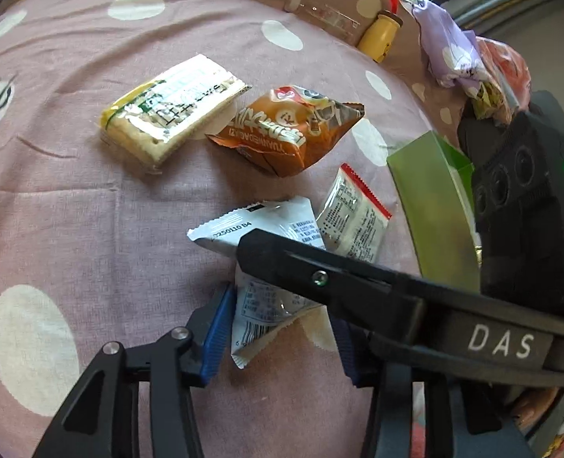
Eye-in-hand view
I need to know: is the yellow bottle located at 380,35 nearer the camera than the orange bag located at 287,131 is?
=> No.
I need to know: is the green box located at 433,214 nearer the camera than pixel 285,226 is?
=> No.
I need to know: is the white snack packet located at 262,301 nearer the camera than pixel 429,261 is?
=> Yes.
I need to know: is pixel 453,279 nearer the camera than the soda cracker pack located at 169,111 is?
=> No.
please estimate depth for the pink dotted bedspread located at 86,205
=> 10.0 centimeters, roughly.
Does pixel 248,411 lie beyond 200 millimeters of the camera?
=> No.
